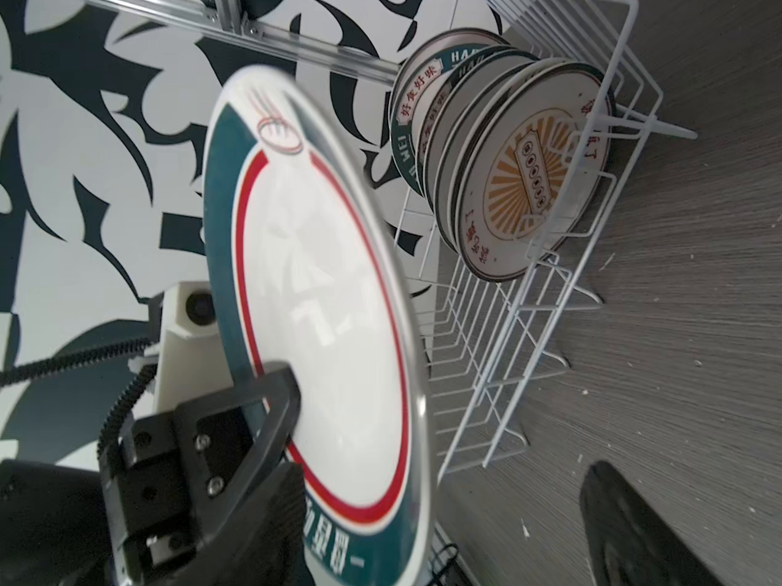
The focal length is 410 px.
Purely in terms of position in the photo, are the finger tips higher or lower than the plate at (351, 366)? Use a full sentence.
In the photo, the finger tips appear lower than the plate at (351, 366).
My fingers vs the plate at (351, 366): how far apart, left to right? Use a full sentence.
To be in line with the plate at (351, 366), the fingertips should slide 3.7 cm left.
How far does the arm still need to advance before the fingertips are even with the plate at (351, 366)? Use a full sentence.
Depth-wise, along the approach, the plate at (351, 366) lies in front of the fingers by 5.1 cm.
